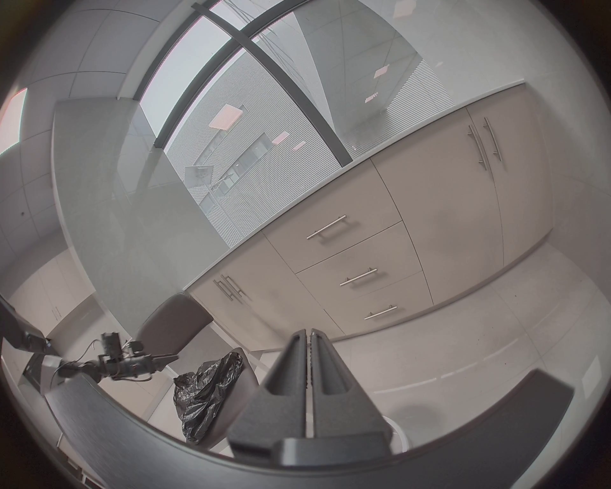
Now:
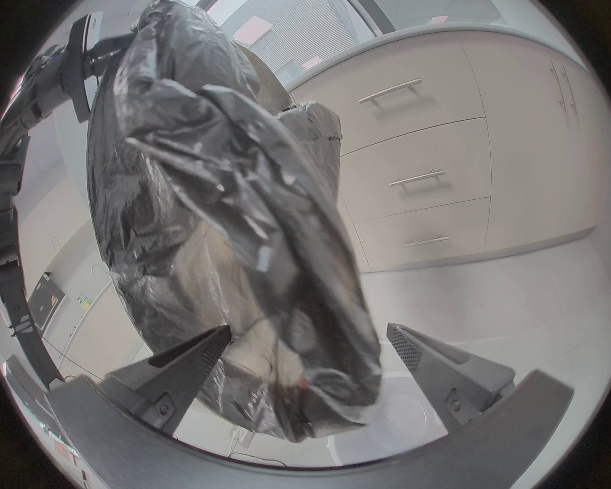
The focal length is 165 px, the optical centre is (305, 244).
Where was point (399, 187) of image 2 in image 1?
[349, 283]
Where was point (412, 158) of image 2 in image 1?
[353, 264]
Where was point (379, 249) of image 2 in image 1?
[349, 323]
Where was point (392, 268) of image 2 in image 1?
[367, 331]
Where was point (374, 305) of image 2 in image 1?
[356, 365]
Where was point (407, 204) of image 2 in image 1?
[359, 292]
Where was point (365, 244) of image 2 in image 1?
[337, 321]
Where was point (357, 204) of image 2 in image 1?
[323, 297]
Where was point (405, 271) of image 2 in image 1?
[378, 332]
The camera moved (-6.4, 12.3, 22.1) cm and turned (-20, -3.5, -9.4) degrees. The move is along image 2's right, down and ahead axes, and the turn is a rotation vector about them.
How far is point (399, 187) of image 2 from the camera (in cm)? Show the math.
Match in image 1: (349, 283)
Lens distortion: too large to triangulate
Estimated depth ≈ 41.3 cm
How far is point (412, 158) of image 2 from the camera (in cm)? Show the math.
Match in image 1: (353, 264)
Lens distortion: too large to triangulate
Estimated depth ≈ 34.8 cm
